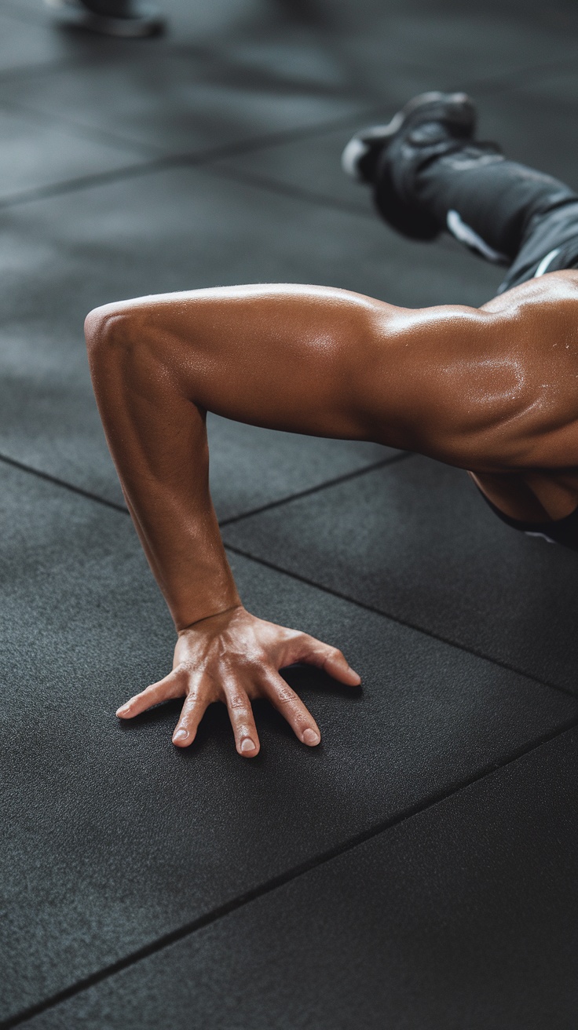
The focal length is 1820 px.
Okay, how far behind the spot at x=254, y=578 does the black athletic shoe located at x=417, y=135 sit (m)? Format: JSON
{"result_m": 0.55}

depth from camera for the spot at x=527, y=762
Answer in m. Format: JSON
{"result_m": 1.73}

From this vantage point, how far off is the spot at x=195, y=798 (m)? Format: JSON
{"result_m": 1.67}

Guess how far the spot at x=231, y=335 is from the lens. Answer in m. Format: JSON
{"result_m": 1.63}

